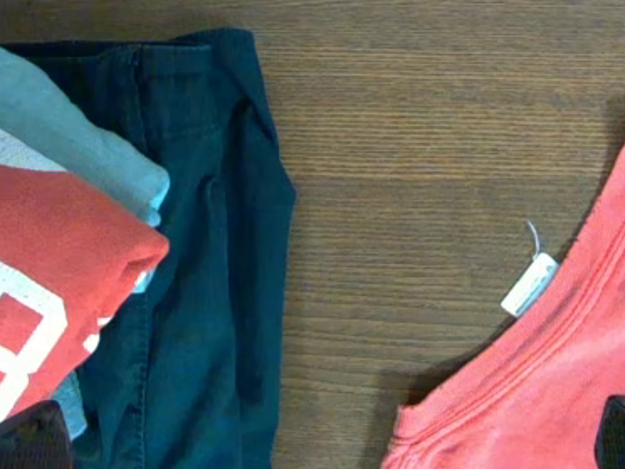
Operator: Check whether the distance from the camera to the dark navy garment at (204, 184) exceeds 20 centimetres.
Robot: yes
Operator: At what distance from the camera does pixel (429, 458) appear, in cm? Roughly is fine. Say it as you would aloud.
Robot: twenty-five centimetres
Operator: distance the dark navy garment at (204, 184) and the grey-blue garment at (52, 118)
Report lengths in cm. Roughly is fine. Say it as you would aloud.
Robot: seven centimetres
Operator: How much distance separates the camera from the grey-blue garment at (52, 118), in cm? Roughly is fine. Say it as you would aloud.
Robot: twenty-two centimetres
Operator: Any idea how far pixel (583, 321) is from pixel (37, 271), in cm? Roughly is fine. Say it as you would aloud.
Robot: twenty-three centimetres
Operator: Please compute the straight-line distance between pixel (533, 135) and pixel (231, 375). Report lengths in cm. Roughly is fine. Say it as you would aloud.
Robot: eighteen centimetres
